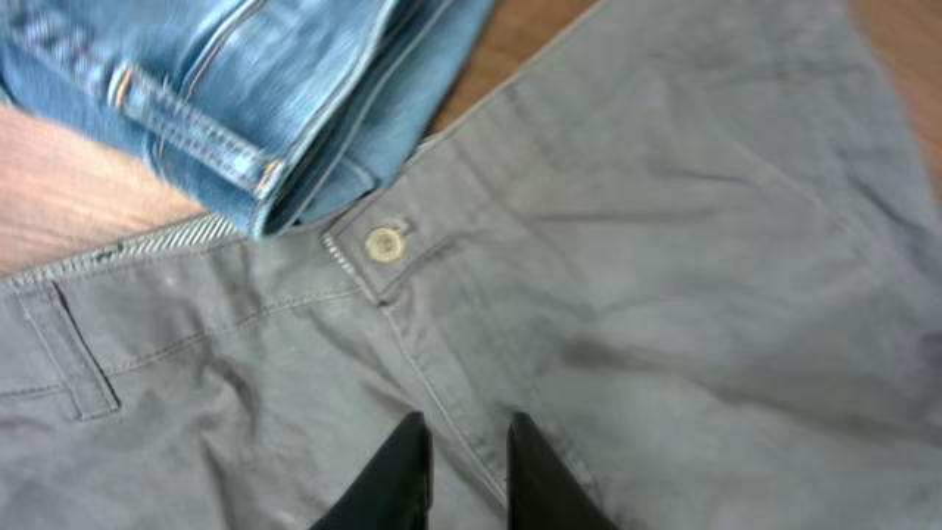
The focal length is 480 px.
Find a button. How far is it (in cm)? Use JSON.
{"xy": [384, 240], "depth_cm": 21.4}
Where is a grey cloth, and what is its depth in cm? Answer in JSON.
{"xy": [645, 273], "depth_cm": 25.6}
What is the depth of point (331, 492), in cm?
21.9
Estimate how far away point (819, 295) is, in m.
0.28
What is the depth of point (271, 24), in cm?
13.7
